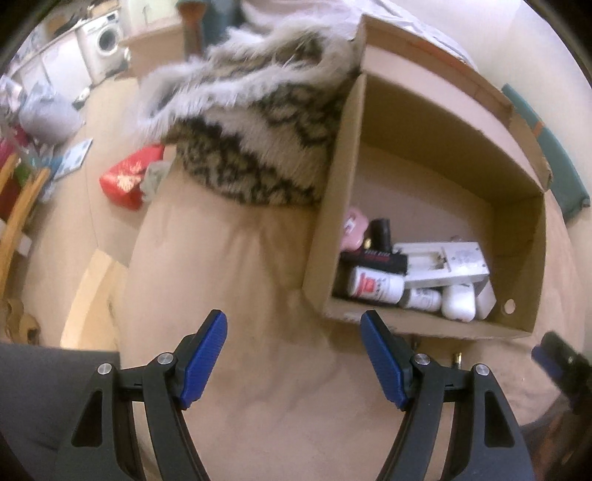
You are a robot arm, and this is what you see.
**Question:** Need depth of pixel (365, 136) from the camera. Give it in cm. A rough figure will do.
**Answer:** 22

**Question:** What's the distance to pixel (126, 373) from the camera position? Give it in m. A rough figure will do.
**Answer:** 0.06

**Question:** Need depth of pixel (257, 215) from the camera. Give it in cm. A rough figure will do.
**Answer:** 23

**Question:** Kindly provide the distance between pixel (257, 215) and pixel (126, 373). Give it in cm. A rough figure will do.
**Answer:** 19

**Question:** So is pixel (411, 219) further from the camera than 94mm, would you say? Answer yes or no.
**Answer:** Yes.

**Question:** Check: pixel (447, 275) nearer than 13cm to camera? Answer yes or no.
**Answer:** No.

